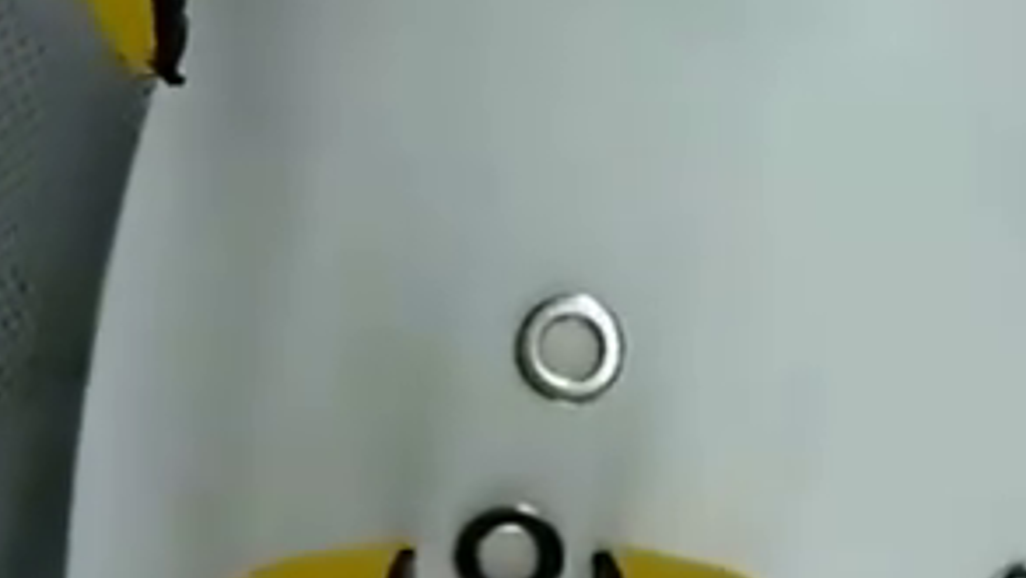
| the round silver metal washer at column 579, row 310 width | 1.9 cm |
